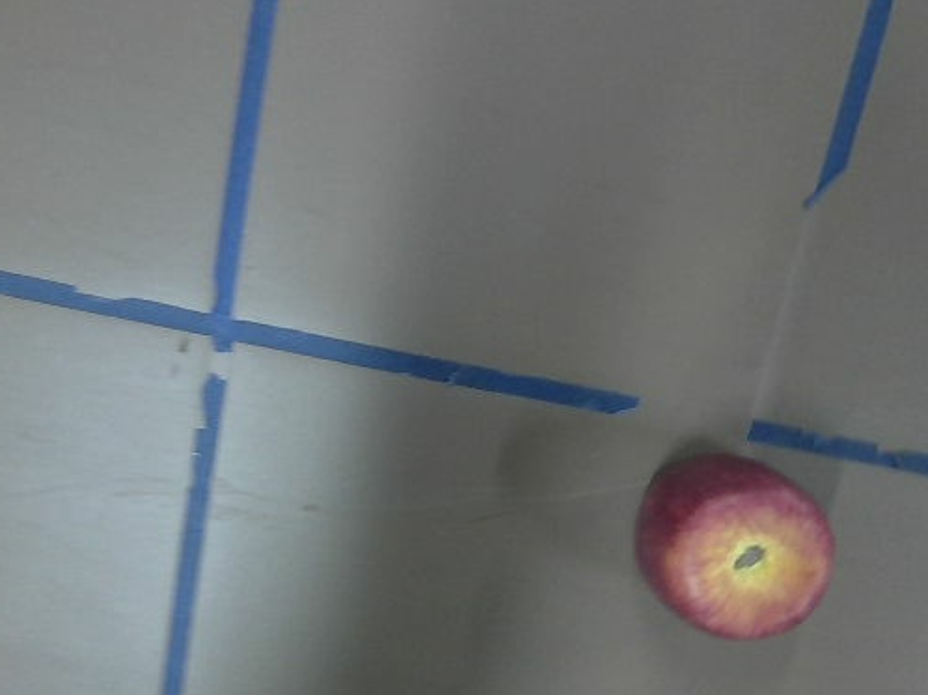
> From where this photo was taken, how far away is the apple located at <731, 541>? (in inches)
13.1
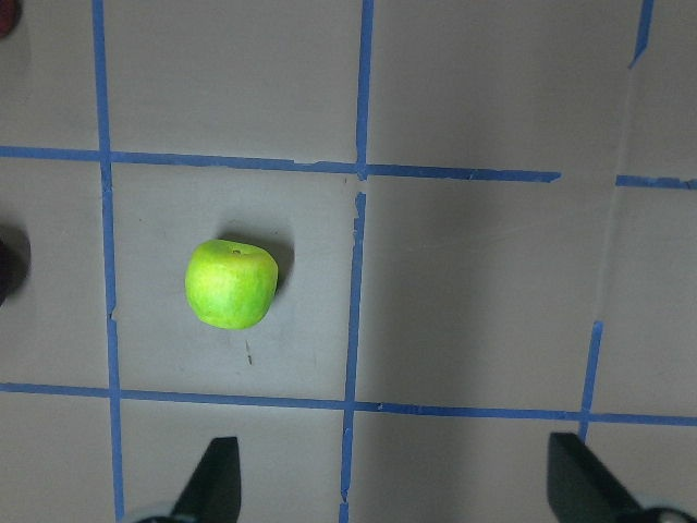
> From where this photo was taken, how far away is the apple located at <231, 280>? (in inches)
16.4
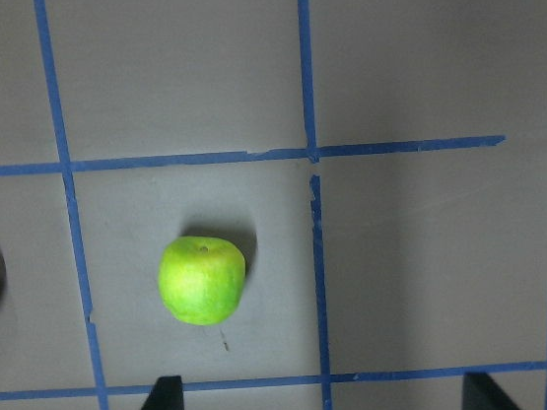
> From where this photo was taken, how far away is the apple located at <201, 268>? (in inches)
15.3
